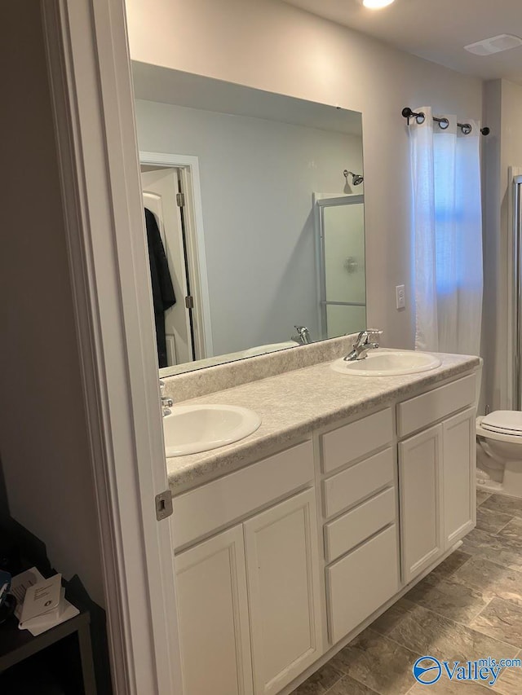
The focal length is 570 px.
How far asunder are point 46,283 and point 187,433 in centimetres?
79

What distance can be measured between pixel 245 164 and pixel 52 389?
4.28 ft

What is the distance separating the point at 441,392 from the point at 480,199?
174 centimetres

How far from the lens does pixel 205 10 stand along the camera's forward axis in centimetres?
199

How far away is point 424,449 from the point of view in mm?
2186

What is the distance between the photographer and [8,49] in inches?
45.1

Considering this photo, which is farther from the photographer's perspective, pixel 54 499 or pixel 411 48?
pixel 411 48

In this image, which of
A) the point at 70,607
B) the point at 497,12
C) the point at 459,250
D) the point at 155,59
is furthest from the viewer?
the point at 459,250

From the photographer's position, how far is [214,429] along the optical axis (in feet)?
5.98

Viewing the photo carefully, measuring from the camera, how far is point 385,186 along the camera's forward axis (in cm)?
282

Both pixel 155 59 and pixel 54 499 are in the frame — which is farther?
pixel 155 59

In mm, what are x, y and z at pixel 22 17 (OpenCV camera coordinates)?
(-452, -626, 1080)

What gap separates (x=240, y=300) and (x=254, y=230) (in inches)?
11.2

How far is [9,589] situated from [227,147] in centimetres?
159

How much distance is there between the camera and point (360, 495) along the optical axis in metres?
1.90

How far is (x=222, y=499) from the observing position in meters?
1.46

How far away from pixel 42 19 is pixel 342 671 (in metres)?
2.00

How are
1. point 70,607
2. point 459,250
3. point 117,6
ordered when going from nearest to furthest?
point 117,6
point 70,607
point 459,250

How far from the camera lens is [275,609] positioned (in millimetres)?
1625

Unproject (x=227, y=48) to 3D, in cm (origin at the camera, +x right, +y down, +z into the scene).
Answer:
(-12, -109, 207)

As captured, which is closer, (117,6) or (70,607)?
(117,6)

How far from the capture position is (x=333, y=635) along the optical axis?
183cm

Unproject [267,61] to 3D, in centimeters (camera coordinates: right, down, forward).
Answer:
(3, -112, 222)
